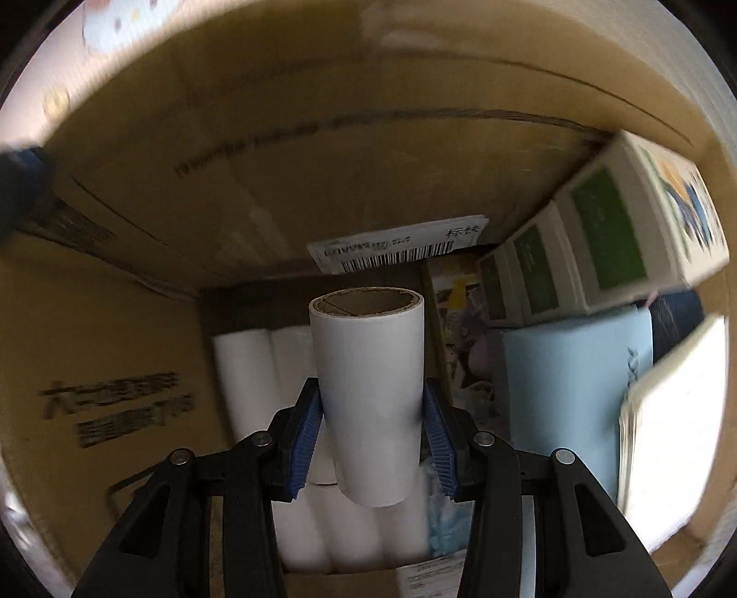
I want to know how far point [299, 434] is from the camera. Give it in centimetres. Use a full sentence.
Point [299, 434] lies at roughly 8.3 cm from the camera.
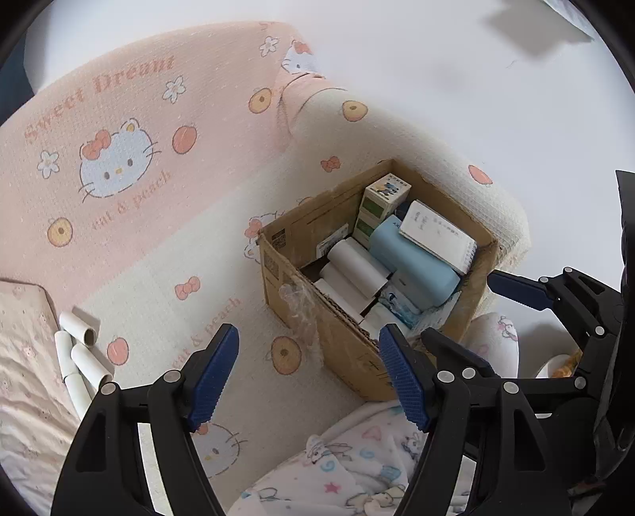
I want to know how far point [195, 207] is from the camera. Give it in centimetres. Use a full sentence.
Point [195, 207] lies at roughly 51.6 cm from the camera.
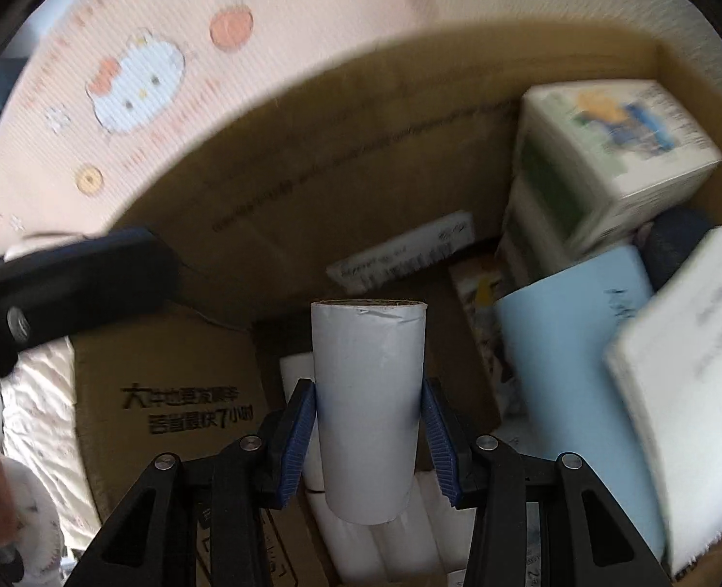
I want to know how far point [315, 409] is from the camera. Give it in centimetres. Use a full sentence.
Point [315, 409] lies at roughly 11.1 cm from the camera.
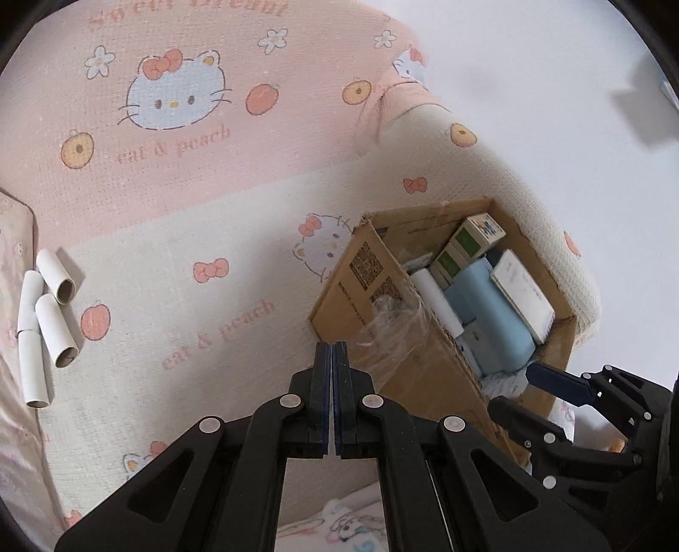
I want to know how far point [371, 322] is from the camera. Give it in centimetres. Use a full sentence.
Point [371, 322] lies at roughly 22.2 cm from the camera.
